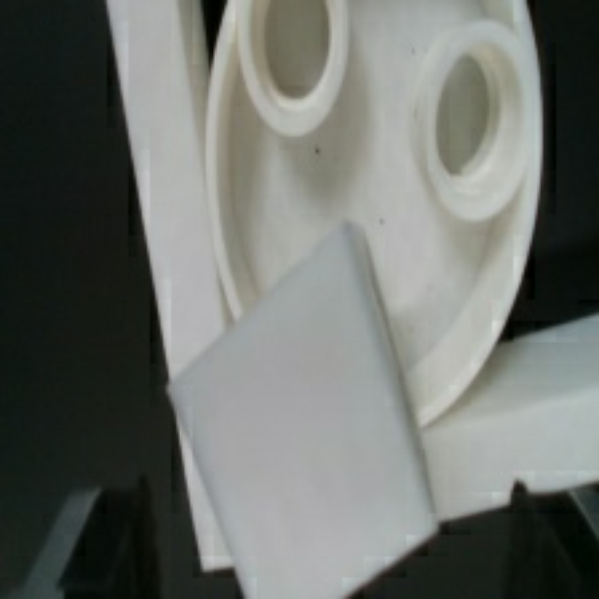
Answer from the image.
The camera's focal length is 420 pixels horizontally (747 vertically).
The surface at (78, 445) sits deeper in the scene than the surface at (536, 183), by 5.3 cm.
The picture puts the surface at (520, 89) at a depth of 12.3 cm.
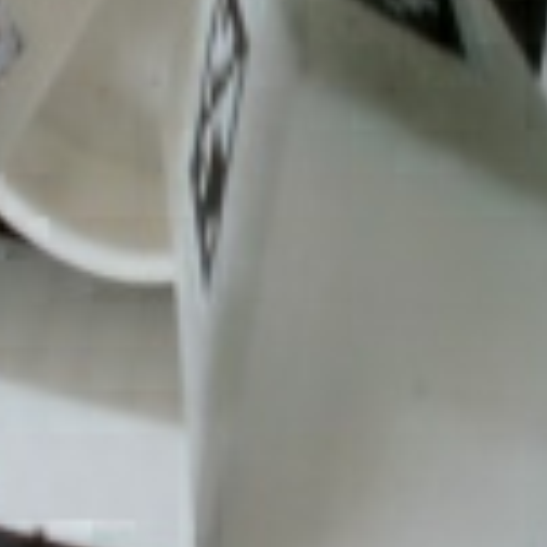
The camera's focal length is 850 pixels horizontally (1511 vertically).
The picture puts the surface at (284, 78) at a depth of 8.0 cm.
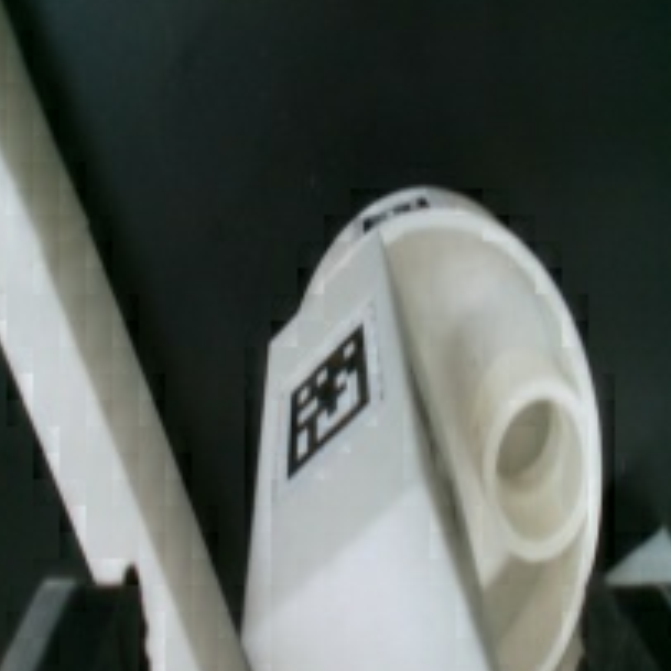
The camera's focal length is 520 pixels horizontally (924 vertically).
The picture puts the surface at (295, 229) at a depth of 18.0 cm.
